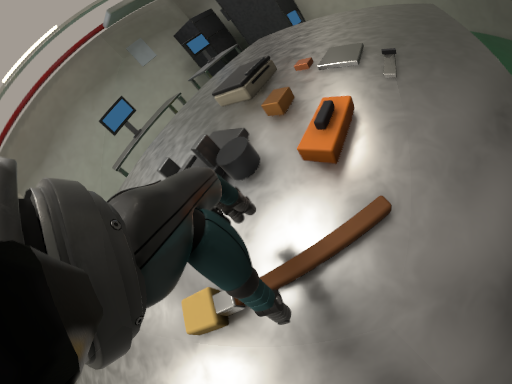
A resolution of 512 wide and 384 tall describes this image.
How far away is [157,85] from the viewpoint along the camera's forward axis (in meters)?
3.913

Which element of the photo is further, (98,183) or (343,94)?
(98,183)

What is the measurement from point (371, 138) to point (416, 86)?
7.19 inches

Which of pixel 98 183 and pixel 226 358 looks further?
pixel 98 183

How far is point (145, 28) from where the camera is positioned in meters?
3.175

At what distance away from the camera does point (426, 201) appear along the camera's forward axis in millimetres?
167

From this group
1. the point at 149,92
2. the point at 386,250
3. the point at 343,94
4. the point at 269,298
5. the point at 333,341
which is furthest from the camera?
the point at 149,92

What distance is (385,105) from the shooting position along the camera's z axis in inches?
10.79

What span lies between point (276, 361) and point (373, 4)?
176.48 inches

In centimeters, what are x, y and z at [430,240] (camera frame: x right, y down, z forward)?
(18.3, 5.1, 14.5)

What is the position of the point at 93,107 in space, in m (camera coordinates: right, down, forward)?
(-3.480, -1.809, 2.945)

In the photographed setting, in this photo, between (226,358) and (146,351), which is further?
(146,351)

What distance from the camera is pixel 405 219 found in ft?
0.572

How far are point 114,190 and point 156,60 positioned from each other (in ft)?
10.820

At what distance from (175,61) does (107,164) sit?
121.14 inches

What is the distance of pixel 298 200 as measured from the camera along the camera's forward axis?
0.888 feet

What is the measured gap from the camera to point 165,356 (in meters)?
0.221

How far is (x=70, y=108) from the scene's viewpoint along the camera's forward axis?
8.364 ft

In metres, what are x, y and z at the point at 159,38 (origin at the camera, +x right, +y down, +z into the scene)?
(-2.459, -3.912, 3.537)

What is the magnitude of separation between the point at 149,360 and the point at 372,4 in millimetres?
4654

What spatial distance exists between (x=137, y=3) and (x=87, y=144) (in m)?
3.210

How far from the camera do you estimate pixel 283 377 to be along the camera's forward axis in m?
0.143

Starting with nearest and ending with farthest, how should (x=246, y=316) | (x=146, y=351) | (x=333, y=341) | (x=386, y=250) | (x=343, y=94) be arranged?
1. (x=333, y=341)
2. (x=386, y=250)
3. (x=246, y=316)
4. (x=146, y=351)
5. (x=343, y=94)
